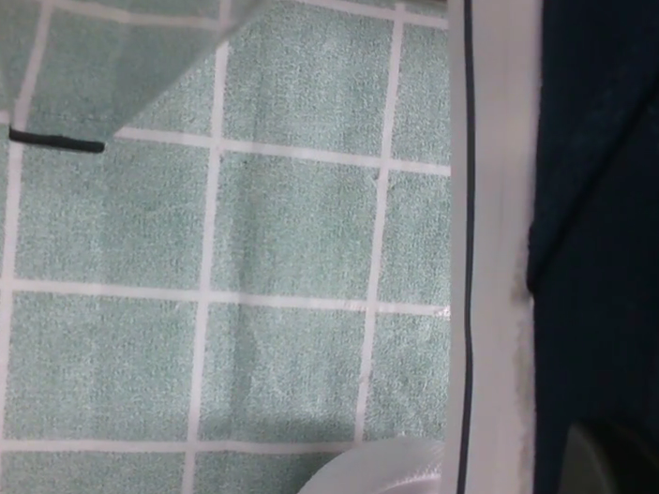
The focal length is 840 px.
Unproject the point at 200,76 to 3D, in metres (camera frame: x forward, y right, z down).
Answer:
(0.214, -0.033, -0.043)

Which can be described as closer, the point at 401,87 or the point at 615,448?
the point at 615,448

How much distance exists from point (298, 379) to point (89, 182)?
75 millimetres

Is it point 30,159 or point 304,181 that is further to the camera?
point 304,181

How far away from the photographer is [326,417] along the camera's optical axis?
0.231 metres

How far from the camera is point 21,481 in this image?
0.673ft

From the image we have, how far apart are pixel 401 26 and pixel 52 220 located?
0.105 metres

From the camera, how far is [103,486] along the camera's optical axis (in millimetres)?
212

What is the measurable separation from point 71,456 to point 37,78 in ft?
0.304

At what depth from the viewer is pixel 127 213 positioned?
0.687 ft

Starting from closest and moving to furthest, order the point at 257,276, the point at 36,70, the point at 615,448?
1. the point at 615,448
2. the point at 36,70
3. the point at 257,276

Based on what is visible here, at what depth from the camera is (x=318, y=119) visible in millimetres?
224

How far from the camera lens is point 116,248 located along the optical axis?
20.9 cm

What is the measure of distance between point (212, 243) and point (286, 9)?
6.3 cm

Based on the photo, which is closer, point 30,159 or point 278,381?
point 30,159

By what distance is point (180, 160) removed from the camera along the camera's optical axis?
213mm

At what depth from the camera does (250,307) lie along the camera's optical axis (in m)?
0.222

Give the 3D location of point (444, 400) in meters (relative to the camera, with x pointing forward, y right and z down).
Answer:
(0.242, 0.033, 0.044)

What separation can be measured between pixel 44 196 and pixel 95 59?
0.115 feet

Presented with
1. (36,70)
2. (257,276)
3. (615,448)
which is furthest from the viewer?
(257,276)

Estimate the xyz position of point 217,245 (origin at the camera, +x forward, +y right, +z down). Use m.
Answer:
(0.218, -0.029, 0.000)

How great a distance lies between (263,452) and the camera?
22.5 cm

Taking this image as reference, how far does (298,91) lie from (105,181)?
0.180ft
